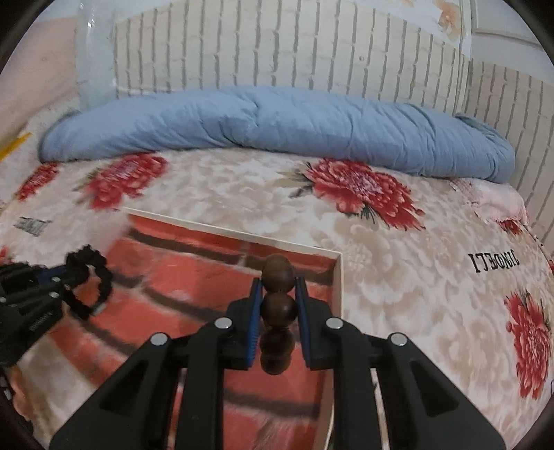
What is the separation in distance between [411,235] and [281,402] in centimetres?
32.4

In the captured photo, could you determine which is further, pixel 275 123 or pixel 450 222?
pixel 275 123

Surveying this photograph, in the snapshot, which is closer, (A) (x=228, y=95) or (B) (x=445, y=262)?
(B) (x=445, y=262)

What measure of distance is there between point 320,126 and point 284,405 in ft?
1.797

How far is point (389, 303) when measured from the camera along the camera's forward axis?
225 millimetres

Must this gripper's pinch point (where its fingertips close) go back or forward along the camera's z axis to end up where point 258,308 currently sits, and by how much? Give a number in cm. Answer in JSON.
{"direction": "back", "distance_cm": 3.2}

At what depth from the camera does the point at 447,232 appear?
1.118 ft

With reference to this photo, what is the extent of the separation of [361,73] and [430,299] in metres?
0.916

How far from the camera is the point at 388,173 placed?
0.507 metres

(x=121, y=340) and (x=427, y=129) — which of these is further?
(x=427, y=129)

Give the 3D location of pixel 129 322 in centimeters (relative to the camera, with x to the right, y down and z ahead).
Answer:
(-16.6, 10.7, 17.9)

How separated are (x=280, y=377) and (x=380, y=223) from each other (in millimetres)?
285

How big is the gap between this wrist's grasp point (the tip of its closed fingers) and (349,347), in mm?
72

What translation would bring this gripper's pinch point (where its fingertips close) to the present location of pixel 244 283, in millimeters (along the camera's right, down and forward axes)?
(-39, 29, 112)

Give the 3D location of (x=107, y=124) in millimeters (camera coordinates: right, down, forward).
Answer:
(-544, -331, 460)

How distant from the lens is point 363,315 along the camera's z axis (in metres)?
0.217

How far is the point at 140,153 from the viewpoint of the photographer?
501mm

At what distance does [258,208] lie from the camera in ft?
1.137

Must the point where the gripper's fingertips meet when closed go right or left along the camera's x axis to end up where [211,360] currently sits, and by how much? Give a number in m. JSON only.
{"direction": "left", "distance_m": 0.022}

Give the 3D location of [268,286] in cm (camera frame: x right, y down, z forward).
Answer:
(-0.5, 3.2, 11.3)

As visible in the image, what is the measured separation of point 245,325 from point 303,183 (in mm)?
378

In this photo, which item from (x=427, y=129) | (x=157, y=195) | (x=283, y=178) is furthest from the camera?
(x=427, y=129)

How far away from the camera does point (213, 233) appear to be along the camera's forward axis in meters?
0.268

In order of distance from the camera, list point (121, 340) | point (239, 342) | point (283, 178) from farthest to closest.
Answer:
1. point (283, 178)
2. point (121, 340)
3. point (239, 342)

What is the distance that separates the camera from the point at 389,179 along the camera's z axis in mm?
483

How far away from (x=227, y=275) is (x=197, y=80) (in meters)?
0.902

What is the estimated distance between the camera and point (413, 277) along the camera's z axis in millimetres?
249
